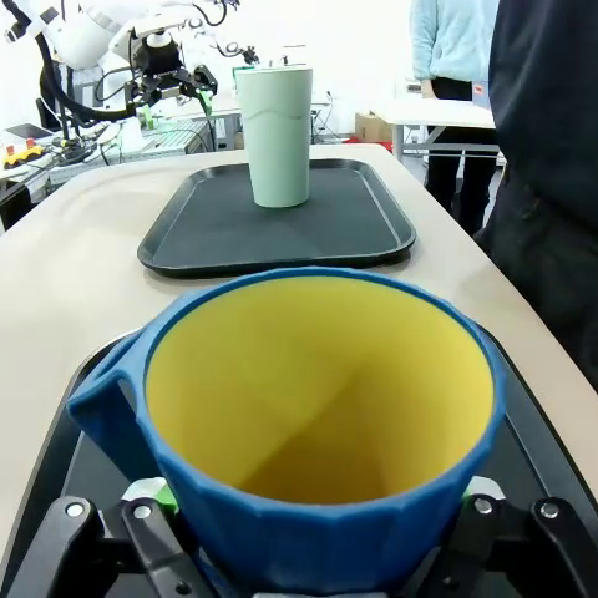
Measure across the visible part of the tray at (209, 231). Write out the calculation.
Real span ≈ 26.6 cm
Edge pixels: (153, 225), (400, 209)
Span in the image = √((400 − 153)² + (225 − 209)²) = 248 px
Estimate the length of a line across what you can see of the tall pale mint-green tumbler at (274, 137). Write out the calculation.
Real span ≈ 7.3 cm
Edge pixels: (244, 137), (309, 137)
Span in the image = 309 − 244 = 65 px
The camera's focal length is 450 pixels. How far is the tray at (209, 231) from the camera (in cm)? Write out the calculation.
Depth = focal length × real span / span in the image = 450 × 26.6 / 248 = 48.3 cm
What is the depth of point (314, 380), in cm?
13.2
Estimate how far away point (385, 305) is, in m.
0.117
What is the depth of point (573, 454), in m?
0.207
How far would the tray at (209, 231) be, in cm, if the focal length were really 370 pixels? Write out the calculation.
Depth = focal length × real span / span in the image = 370 × 26.6 / 248 = 39.7 cm
